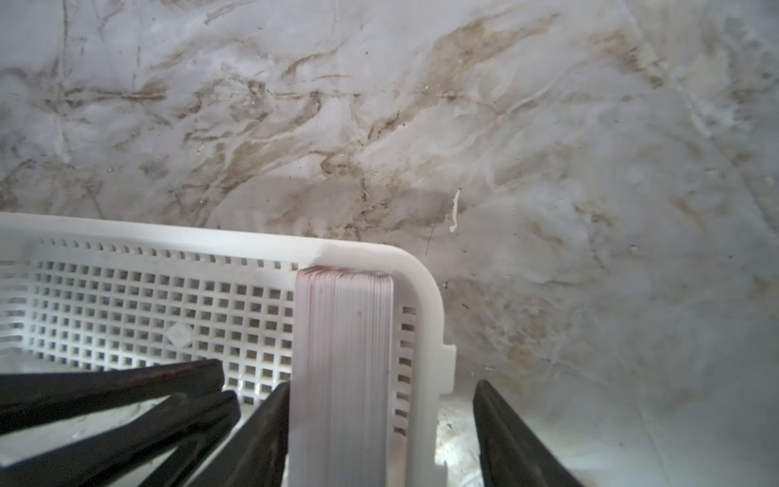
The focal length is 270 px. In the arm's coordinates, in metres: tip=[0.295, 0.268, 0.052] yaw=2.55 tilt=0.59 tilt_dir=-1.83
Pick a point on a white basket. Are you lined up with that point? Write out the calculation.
White basket: at (117, 295)
Going straight down, the gripper lands at: (380, 397)
Offset right in the picture ≈ -0.148 m
Offset up in the picture ≈ 0.030 m
Picture right, in the arm's axes = (cos(yaw), sin(yaw)) = (cos(2.55), sin(2.55)) = (-0.830, 0.558)
Picture up, in the arm's axes = (-sin(yaw), cos(yaw)) = (-0.558, -0.830)
Move = offset right · picture right + offset up · picture up = -0.148 · (-0.830, 0.558) + 0.030 · (-0.558, -0.830) = (0.106, -0.107) m
Target = tip + move = (0.295, 0.268) + (0.106, -0.107) = (0.401, 0.161) m
Length of the move = √(0.106² + (-0.107)²) = 0.151 m
Lined up (within 0.02 m)? 0.151 ≥ 0.02, so no
